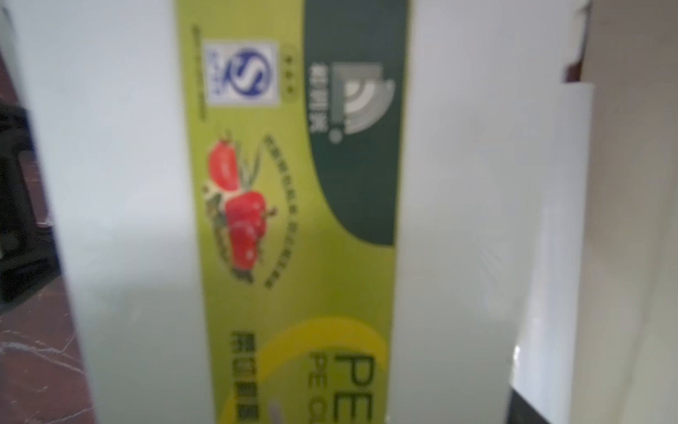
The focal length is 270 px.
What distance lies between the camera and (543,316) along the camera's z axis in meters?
0.114

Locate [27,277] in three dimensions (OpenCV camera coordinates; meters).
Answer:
(-0.101, 0.020, 0.085)

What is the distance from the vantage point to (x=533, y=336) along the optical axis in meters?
0.116

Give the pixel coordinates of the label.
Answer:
[297, 209]

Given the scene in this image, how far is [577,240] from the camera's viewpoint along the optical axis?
0.363ft

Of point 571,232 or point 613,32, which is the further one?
point 613,32

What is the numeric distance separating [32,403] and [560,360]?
35.0 centimetres

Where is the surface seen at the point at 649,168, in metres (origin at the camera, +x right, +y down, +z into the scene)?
(0.168, -0.023, 0.155)

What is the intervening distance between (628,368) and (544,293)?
0.050 m

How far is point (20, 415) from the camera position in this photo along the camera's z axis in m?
0.211

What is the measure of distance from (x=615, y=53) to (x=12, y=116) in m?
0.260

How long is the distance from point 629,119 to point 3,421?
47.2cm

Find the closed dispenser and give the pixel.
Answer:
[112, 169]

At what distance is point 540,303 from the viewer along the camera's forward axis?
11.4 cm

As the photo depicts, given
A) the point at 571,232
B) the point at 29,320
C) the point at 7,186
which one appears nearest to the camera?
the point at 7,186

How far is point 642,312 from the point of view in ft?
0.383

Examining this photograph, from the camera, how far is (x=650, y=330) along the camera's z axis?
114 millimetres

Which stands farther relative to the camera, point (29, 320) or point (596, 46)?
point (29, 320)

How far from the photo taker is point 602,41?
0.144 m
